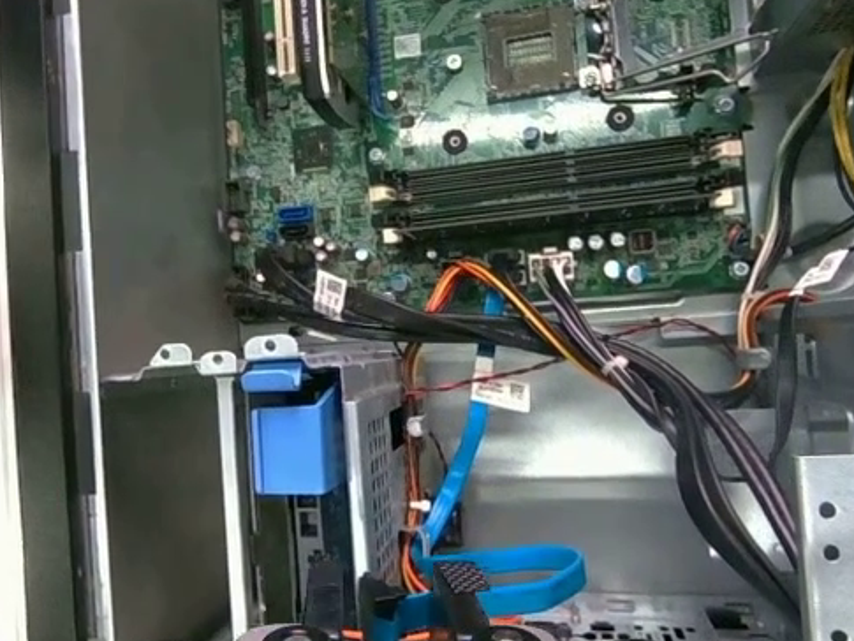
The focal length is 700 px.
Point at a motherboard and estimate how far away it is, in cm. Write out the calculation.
Pixel: (486, 76)
Endpoints: (226, 98), (745, 98)
Apparent size = 745 - 226 = 519 px
True size ≈ 24.9 cm
Depth = focal length × true size / apparent size = 700 × 24.9 / 519 = 33.6 cm
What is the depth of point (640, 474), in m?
0.33
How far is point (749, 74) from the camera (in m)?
0.31
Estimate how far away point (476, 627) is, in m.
0.12
